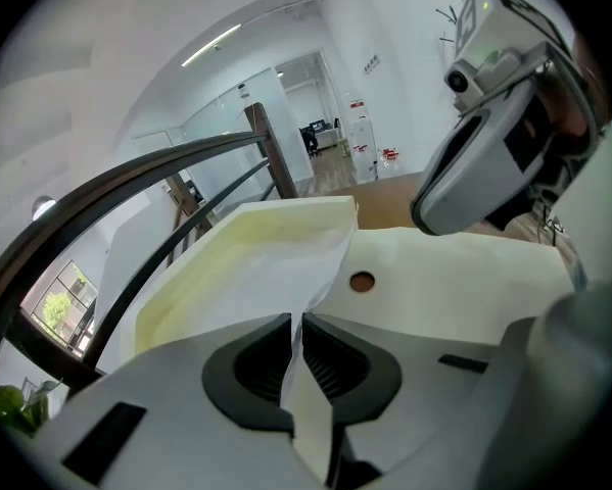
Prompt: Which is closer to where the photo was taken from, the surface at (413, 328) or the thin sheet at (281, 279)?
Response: surface at (413, 328)

